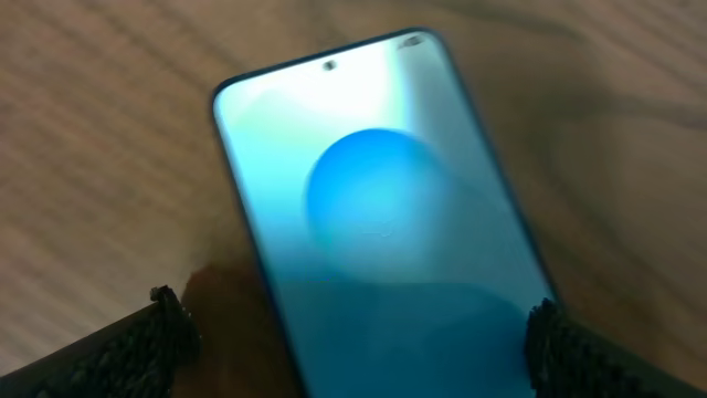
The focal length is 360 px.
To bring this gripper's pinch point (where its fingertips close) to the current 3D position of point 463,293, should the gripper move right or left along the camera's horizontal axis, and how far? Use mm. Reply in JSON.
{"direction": "right", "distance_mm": 30}

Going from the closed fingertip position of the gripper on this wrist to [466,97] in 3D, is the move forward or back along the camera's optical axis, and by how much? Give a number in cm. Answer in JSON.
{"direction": "forward", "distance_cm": 2.0}

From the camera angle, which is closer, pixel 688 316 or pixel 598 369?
pixel 598 369

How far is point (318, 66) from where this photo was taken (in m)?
0.110

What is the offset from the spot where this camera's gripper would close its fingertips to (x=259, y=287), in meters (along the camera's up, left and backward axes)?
(0.009, 0.026, -0.004)

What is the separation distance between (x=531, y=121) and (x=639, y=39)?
0.181 feet

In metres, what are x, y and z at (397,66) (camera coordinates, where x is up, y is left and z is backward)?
(0.042, -0.013, -0.112)

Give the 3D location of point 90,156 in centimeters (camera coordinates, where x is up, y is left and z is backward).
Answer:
(1.2, 7.7, -10.3)

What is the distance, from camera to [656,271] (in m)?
0.111

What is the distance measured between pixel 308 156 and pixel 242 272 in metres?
0.037

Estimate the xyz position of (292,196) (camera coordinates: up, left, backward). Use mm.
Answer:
(1, 18, -99)

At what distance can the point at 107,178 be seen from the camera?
0.102 meters

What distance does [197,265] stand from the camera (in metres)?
0.099

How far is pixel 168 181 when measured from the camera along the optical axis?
4.07 inches

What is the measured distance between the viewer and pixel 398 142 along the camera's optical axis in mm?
104

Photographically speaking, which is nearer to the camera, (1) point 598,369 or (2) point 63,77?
(1) point 598,369

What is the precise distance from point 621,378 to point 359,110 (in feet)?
0.286

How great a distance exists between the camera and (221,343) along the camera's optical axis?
0.314ft

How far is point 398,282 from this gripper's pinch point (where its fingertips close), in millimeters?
17

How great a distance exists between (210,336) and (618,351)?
0.311 feet

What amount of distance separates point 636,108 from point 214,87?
0.140m

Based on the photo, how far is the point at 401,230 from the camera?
100 millimetres

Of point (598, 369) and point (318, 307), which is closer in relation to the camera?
point (598, 369)

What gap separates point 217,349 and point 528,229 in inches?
3.78

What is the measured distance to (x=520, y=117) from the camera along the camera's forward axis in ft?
0.383
